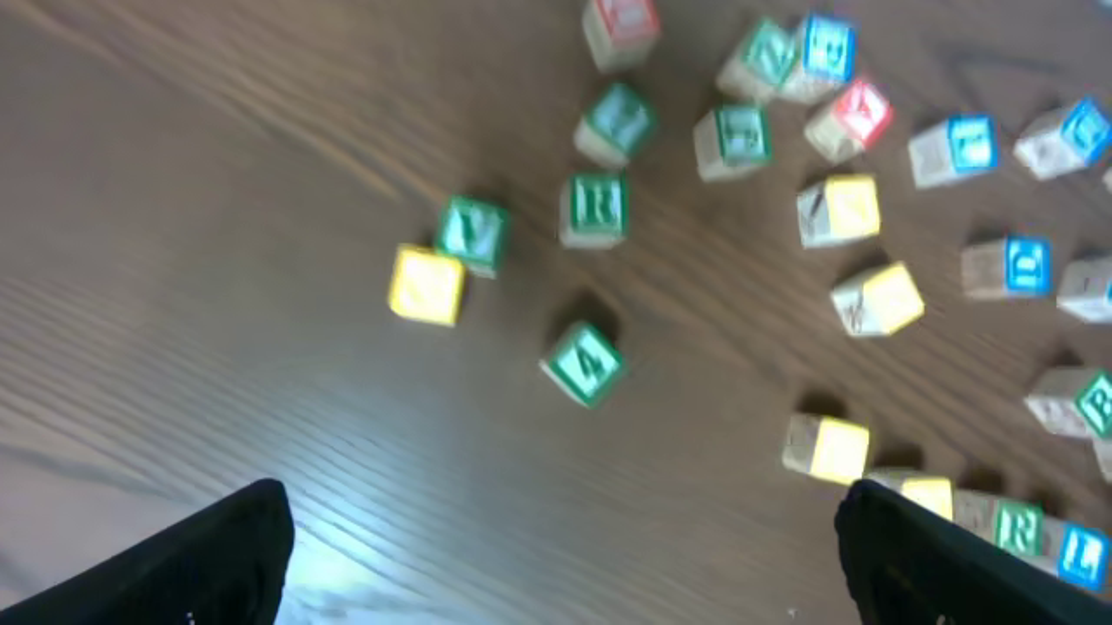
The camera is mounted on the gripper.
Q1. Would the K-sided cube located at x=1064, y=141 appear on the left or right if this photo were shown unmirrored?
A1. Right

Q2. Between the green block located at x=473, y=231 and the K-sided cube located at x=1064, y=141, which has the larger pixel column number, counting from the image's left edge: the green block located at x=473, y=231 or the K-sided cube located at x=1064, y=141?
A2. The K-sided cube

